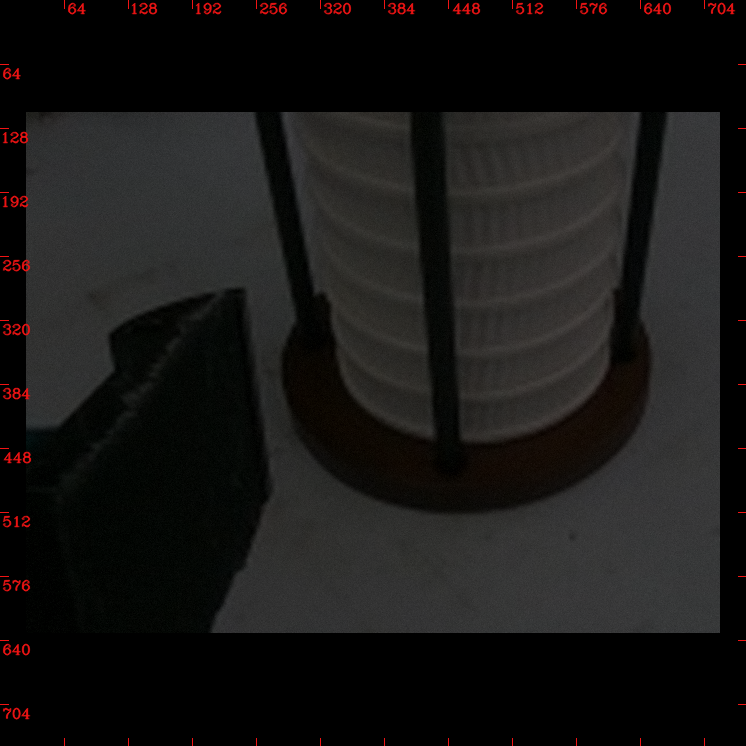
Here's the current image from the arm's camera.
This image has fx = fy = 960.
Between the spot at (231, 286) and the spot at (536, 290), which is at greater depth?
the spot at (231, 286)
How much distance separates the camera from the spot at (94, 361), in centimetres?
~31 centimetres
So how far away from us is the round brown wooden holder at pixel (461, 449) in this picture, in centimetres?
~24 centimetres
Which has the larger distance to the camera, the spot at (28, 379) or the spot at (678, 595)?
the spot at (28, 379)
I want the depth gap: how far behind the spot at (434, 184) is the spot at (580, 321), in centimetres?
~5 centimetres
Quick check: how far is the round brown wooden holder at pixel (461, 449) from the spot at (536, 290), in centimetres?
~5 centimetres
